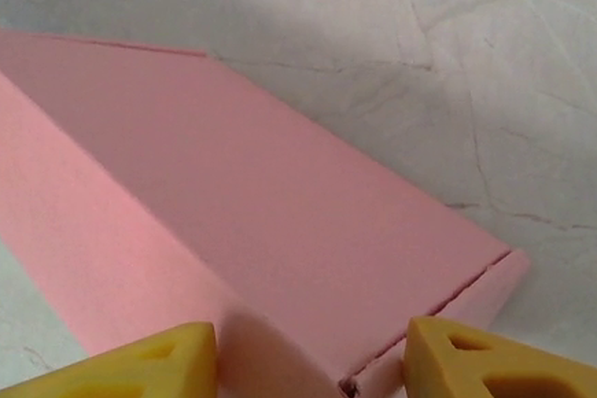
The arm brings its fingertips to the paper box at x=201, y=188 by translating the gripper 0.02 m to the left, 0.01 m up and 0.04 m forward.
